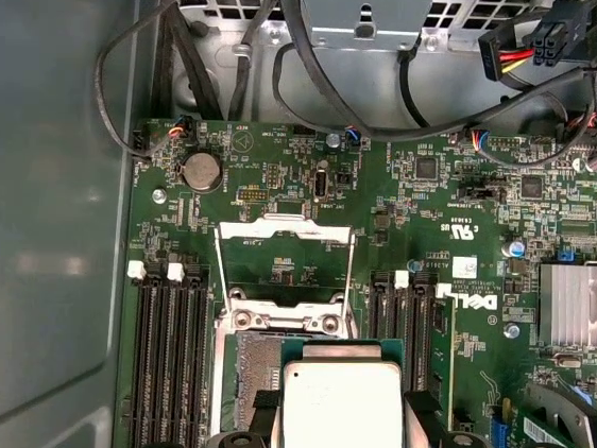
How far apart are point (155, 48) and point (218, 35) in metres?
0.04

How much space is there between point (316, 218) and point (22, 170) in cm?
13.3

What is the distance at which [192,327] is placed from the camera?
0.23 m

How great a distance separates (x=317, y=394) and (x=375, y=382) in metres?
0.02

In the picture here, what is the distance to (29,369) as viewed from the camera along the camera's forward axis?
0.530 feet

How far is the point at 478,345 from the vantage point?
0.721 ft

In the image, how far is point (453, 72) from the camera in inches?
9.69

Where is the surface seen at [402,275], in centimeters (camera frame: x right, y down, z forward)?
(5.1, 2.6, 20.6)

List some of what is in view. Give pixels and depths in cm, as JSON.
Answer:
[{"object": "cpu", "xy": [341, 426], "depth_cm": 14.0}, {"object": "cover", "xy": [284, 227], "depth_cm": 22.8}]

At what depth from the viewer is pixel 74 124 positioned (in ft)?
0.60

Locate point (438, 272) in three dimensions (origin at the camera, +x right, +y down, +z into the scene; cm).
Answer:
(7.5, 2.6, 22.4)

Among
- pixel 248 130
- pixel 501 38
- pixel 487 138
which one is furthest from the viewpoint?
pixel 248 130

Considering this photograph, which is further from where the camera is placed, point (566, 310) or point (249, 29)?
point (249, 29)

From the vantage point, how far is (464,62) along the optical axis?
247 millimetres

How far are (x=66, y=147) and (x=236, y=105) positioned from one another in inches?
3.94

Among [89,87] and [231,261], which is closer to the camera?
[89,87]

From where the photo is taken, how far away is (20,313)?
156 millimetres

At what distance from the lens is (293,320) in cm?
21.9
